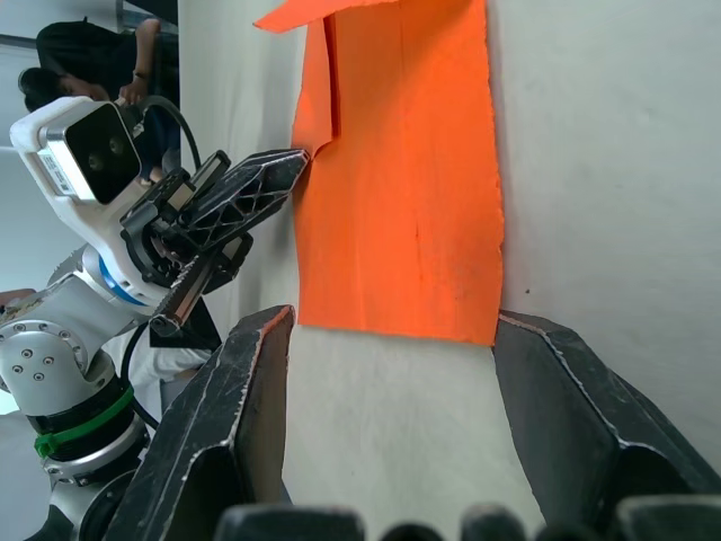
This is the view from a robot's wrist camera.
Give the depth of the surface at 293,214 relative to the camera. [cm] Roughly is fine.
Roughly 24 centimetres
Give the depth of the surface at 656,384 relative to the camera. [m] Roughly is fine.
Roughly 0.08 metres
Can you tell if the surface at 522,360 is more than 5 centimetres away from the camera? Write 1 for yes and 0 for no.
1
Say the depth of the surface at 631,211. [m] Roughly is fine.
Roughly 0.08 metres
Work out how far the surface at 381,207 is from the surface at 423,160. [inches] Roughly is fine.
Roughly 1 inch
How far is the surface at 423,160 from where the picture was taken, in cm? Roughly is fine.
Roughly 13 centimetres
